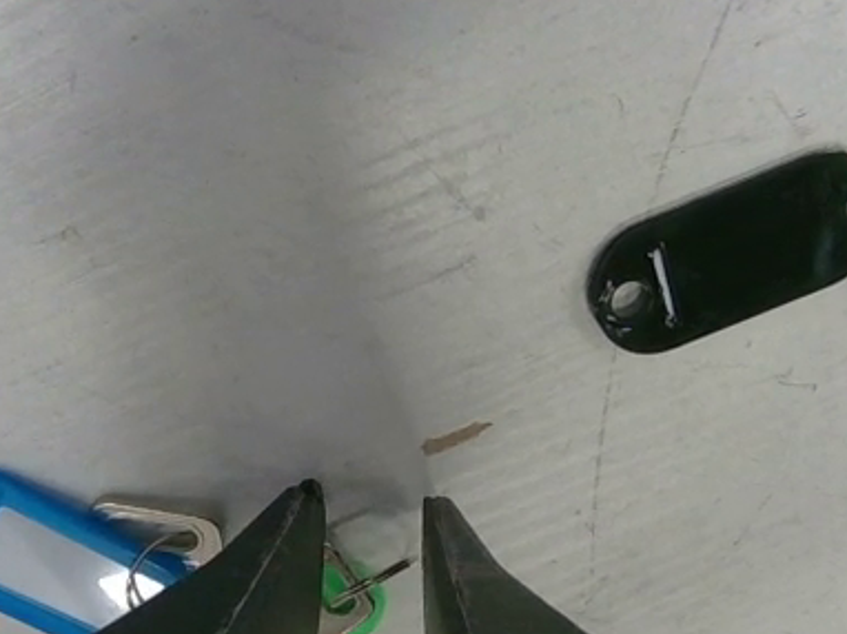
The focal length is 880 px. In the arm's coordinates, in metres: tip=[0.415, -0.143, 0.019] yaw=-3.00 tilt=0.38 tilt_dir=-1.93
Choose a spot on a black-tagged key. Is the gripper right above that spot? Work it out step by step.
Black-tagged key: at (768, 240)
Spot straight below the gripper: (362, 491)
Offset right in the picture ~ 0.065 m
Offset up in the picture ~ 0.043 m
Picture right, in the arm's axes = (cos(yaw), sin(yaw)) = (cos(-3.00), sin(-3.00)) = (-0.990, -0.141)
Picture up, in the arm's axes = (-sin(yaw), cos(yaw)) = (0.141, -0.990)
Move = offset right * picture right + offset up * picture up = 0.065 * (-0.990, -0.141) + 0.043 * (0.141, -0.990) = (-0.058, -0.052) m
New position = tip + move = (0.415, -0.143) + (-0.058, -0.052) = (0.357, -0.195) m
Length of the move = sqrt((-0.058)**2 + (-0.052)**2) = 0.078 m
Lined up (within 0.02 m)? 0.078 >= 0.02, so no
